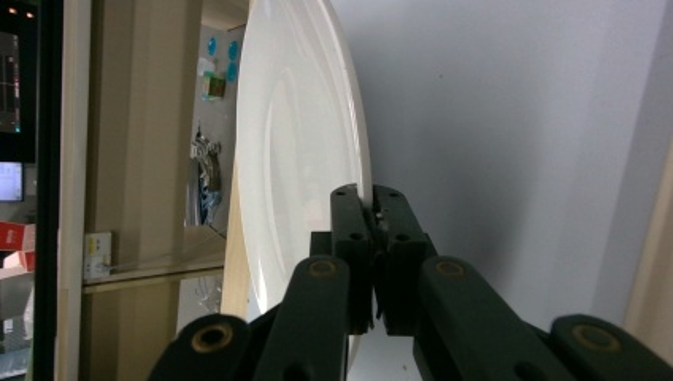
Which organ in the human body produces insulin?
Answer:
The pancreas.
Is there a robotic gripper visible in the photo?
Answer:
Yes, a robotic gripper is visible.
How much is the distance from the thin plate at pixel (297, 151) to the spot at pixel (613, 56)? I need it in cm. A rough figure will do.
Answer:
15 cm
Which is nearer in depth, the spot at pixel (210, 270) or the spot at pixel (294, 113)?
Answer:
the spot at pixel (294, 113)
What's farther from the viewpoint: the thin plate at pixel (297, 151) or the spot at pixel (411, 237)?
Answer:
the thin plate at pixel (297, 151)
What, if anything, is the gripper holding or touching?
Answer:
A white plate.
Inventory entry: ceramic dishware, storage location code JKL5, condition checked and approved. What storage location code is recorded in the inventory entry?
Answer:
The recorded storage location code is JKL5.
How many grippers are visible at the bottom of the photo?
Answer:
One gripper.
